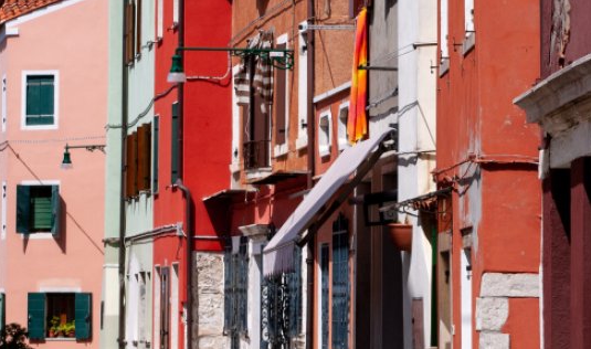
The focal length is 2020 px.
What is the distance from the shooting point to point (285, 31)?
31.6m

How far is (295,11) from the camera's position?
30.5m

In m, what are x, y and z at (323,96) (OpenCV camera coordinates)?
(0.39, -1.09, 28.32)

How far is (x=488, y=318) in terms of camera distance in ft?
51.1

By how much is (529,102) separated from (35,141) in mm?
40135

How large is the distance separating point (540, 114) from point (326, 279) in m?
15.2

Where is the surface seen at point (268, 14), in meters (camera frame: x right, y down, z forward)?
(-0.43, -2.59, 32.90)

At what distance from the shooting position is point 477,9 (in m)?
16.0

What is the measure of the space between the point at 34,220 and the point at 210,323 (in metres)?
16.1

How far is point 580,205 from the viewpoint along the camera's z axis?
12.9 metres

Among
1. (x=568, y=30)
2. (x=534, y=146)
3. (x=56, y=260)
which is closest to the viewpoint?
(x=568, y=30)

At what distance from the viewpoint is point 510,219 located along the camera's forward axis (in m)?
15.7

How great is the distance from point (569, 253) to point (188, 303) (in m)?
24.8

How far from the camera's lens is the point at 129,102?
4762 cm

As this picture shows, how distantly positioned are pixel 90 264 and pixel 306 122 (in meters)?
23.9

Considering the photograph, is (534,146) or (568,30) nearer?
(568,30)

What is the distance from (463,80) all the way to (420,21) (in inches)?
91.5

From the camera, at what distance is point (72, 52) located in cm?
5306

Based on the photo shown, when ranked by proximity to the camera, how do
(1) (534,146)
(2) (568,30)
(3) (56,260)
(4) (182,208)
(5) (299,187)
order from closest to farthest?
(2) (568,30) → (1) (534,146) → (5) (299,187) → (4) (182,208) → (3) (56,260)

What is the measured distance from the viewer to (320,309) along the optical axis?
95.6ft

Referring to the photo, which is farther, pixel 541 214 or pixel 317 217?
pixel 317 217

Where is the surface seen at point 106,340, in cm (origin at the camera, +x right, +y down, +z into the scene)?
(-464, 409, 5000)

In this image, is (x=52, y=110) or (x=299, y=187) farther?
(x=52, y=110)
